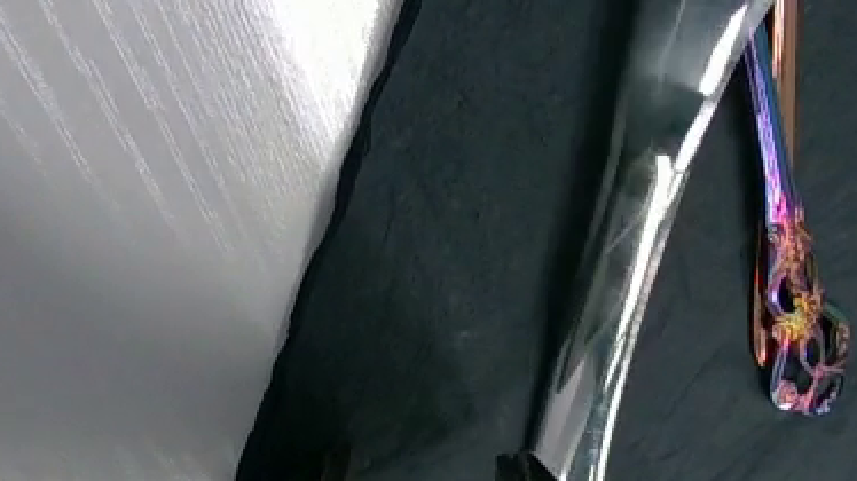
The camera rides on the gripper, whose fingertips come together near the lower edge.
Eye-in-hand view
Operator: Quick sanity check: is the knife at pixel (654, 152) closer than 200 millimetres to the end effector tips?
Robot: yep
